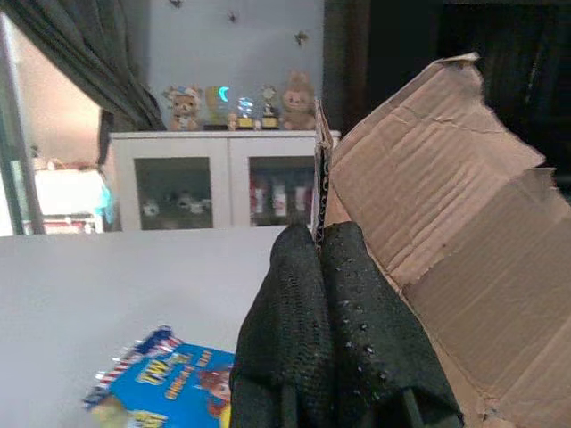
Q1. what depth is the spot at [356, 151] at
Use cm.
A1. About 15.3 cm from the camera.

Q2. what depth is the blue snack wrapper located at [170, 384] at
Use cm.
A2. Approximately 25.7 cm.

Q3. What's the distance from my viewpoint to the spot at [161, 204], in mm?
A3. Its depth is about 1116 mm.

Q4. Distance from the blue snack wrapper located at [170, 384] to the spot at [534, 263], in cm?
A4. Best guess: 23.9 cm.

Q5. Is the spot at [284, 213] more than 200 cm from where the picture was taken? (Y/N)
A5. N

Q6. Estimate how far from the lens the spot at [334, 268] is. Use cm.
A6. That's 7.4 cm.

